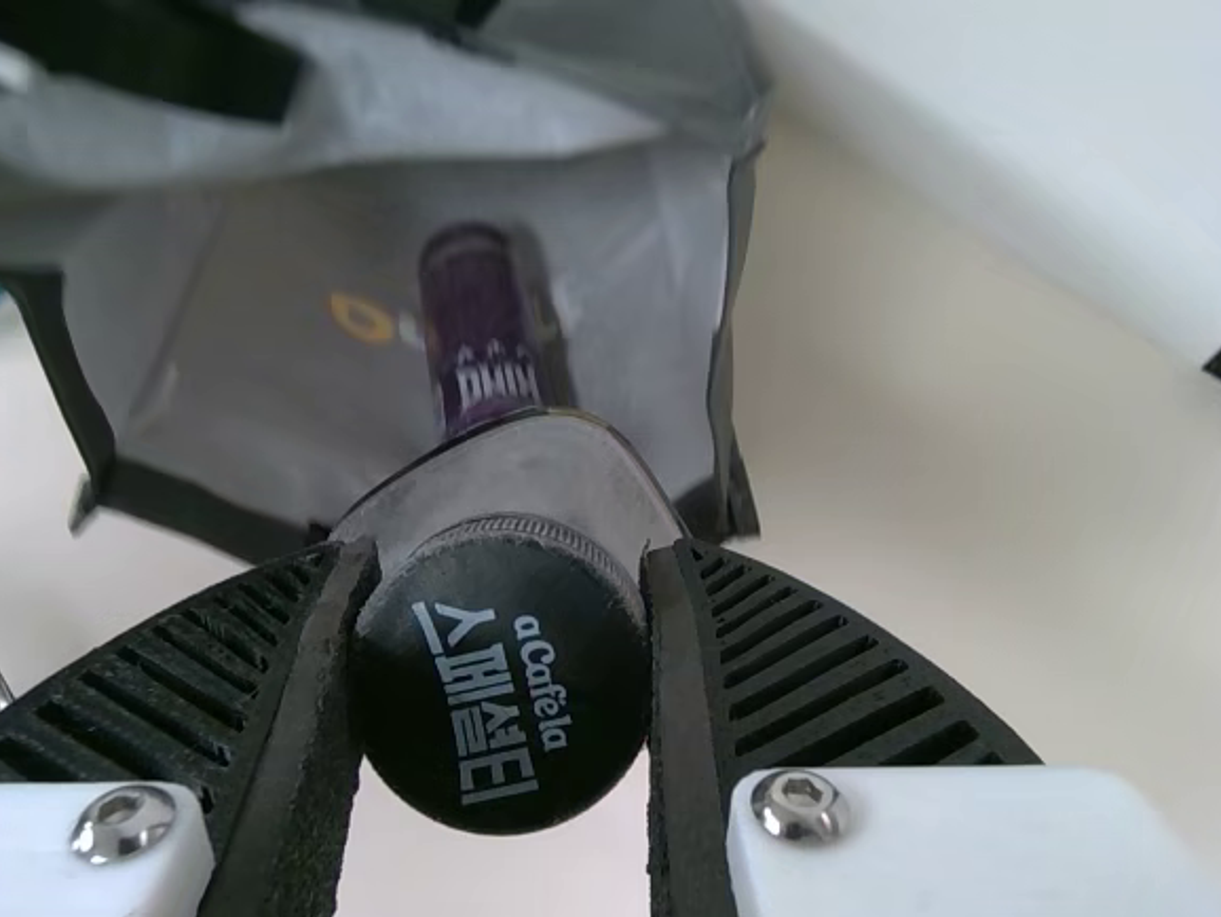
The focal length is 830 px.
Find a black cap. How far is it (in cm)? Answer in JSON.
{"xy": [505, 666], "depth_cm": 10.2}
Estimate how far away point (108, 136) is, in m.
0.245
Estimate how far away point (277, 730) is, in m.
0.080
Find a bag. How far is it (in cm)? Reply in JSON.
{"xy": [510, 127], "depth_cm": 25.4}
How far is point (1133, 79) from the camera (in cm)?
34.2
